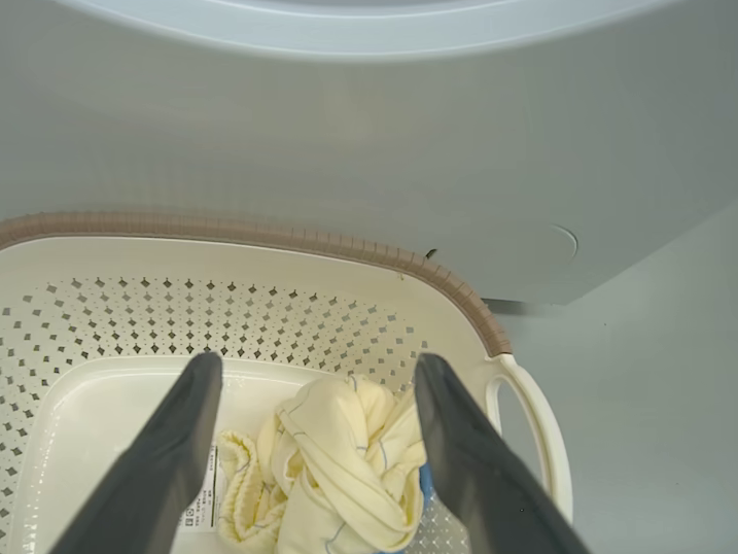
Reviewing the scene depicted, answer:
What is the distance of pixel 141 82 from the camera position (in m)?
0.19

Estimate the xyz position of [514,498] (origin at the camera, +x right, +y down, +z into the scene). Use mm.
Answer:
(20, 31, 71)

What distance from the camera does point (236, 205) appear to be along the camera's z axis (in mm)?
272

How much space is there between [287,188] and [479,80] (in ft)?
0.35

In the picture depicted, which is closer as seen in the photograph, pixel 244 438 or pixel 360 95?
pixel 360 95

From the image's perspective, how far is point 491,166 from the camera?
268mm

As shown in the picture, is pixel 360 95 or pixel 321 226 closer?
pixel 360 95

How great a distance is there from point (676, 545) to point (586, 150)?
32.9cm

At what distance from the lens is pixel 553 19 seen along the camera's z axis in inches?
7.66

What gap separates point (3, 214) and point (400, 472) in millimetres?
252

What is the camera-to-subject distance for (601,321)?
0.47 metres

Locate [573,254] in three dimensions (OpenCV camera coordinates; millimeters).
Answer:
(144, -15, 375)

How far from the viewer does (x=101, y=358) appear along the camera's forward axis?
0.993 ft

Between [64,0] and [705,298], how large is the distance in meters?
0.58

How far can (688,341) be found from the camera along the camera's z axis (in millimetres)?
496

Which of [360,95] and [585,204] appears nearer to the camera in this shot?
[360,95]

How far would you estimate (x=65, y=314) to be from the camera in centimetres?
26.4

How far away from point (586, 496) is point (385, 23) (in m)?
0.36

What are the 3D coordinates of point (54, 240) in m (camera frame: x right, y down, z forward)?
(-0.142, -0.017, 0.215)

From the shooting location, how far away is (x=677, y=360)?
481 millimetres

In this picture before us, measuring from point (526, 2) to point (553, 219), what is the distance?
0.16 metres
